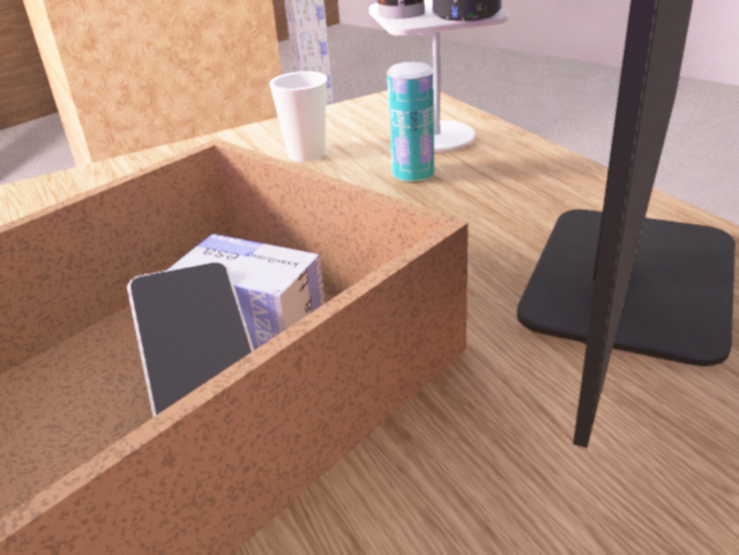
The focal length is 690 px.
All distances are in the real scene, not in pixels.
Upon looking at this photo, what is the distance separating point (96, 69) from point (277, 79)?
105.9 centimetres

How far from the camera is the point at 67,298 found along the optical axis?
60.5 cm

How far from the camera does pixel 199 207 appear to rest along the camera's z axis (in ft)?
2.229

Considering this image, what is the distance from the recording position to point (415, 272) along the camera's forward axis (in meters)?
0.476

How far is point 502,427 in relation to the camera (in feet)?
1.635

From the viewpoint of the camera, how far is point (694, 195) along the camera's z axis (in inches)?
92.88

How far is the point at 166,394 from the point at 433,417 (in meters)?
0.191

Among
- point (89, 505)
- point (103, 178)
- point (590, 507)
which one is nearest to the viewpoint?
point (89, 505)

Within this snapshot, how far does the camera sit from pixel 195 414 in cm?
36.2

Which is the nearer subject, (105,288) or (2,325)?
(2,325)

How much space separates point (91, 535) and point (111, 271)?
1.102 feet

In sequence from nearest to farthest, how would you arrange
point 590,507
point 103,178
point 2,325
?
1. point 590,507
2. point 2,325
3. point 103,178

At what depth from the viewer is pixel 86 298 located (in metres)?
0.618

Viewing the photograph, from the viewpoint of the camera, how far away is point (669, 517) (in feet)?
1.399

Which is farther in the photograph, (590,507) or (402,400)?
(402,400)

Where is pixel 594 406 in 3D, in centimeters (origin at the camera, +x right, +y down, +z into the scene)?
(11.9, 6.8, 36.7)

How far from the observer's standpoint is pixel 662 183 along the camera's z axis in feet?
8.050

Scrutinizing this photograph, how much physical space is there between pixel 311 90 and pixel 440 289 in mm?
446

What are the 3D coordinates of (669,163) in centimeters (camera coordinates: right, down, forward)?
(112.0, -42.5, 258.4)

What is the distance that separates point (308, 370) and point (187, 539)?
0.116 metres

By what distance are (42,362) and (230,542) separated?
0.901ft

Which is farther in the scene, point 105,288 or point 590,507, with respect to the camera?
point 105,288

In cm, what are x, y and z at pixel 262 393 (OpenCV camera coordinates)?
(-6.1, 6.7, 39.7)
